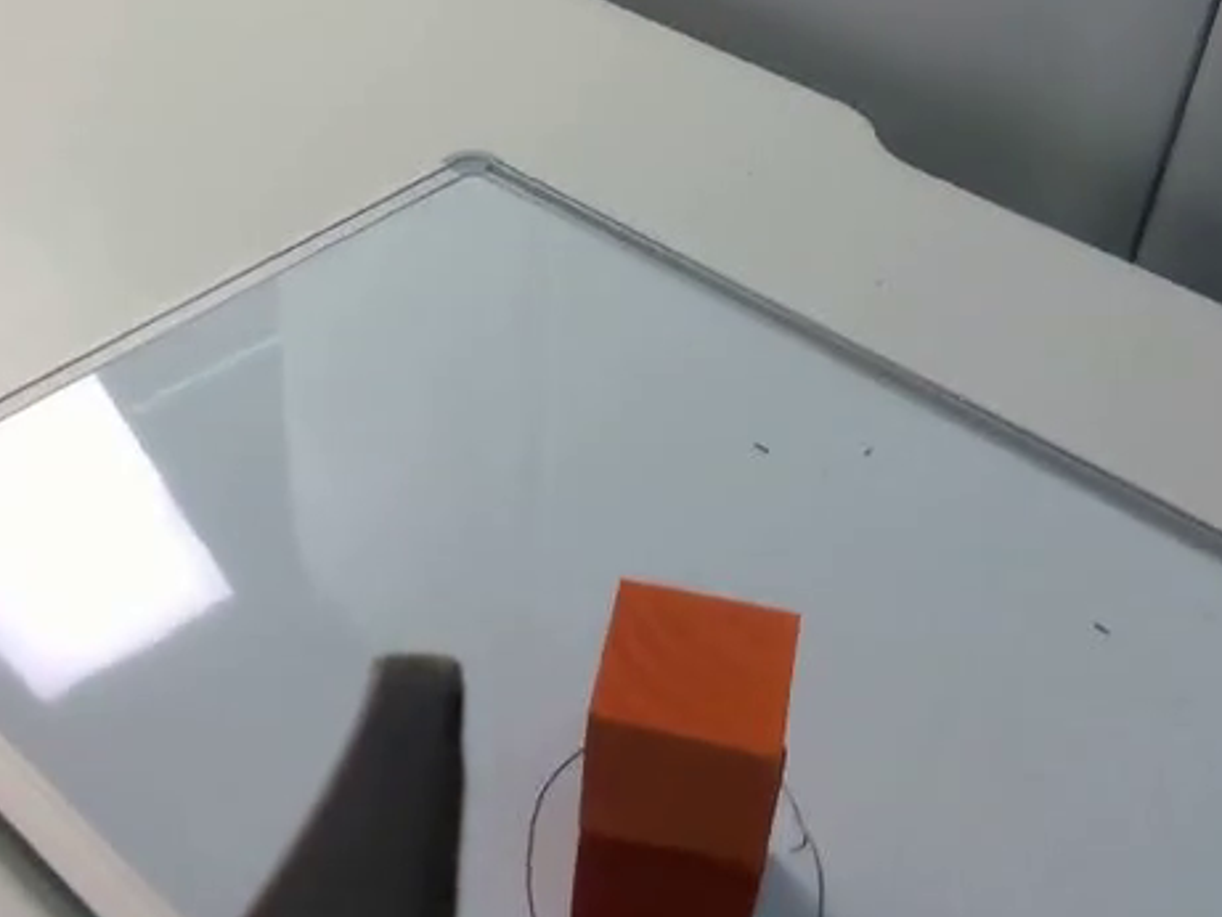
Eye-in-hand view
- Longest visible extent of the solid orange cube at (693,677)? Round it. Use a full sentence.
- The actual length of the solid orange cube at (693,677) is close to 7 centimeters.
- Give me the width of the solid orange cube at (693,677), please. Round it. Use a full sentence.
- For the solid orange cube at (693,677), the width is 5 centimeters.
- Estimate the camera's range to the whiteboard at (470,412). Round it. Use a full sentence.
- The camera depth at the whiteboard at (470,412) is 66 centimeters.
